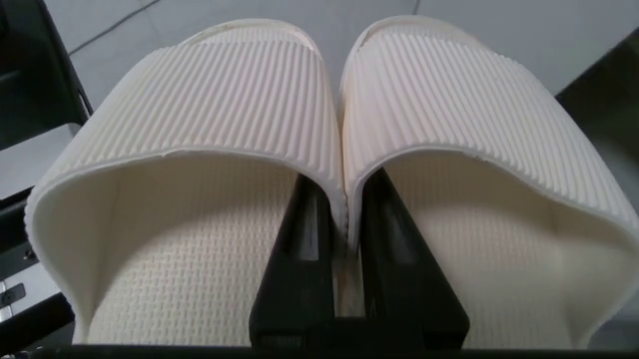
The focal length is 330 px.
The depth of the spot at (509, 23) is 40 centimeters.
